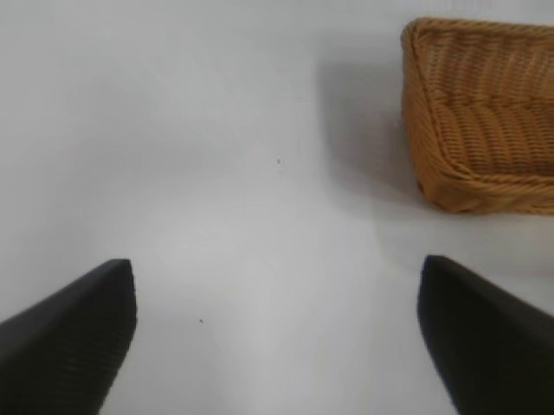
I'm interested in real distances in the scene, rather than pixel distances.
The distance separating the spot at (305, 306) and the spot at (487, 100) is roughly 0.316 meters.
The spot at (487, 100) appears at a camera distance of 0.494 meters.
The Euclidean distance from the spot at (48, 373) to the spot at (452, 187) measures 0.323 meters.
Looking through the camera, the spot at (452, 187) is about 0.350 meters away.
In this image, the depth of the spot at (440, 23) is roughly 0.447 meters.
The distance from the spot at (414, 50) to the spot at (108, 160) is 0.302 meters.
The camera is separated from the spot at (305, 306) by 0.352 meters.
